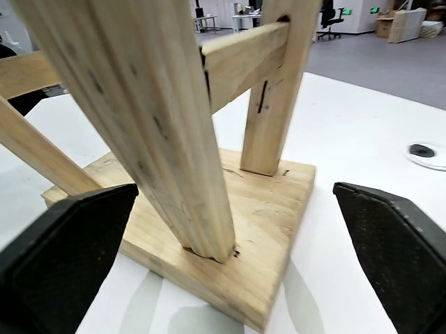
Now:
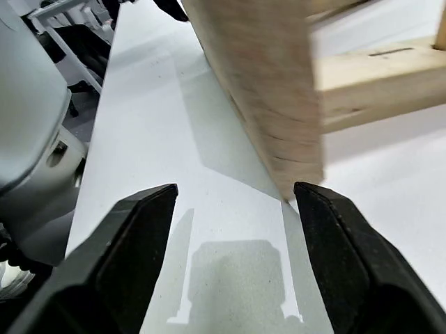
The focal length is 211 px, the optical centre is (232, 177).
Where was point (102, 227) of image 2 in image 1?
on the gripper
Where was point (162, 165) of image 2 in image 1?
out of view
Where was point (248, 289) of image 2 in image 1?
out of view
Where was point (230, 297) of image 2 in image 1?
out of view
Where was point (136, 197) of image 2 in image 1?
on the gripper
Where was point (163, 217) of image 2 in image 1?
on the gripper
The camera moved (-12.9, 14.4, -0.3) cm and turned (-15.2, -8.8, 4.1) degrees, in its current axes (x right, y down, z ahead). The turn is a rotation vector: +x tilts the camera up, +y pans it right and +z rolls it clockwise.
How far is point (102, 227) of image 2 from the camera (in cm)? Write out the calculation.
In image 1: it moves with the camera, so can't triangulate
Depth by eye: about 6.1 cm
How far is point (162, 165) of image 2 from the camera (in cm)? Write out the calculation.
In image 1: out of view, so can't triangulate
Depth by eye: about 17.0 cm
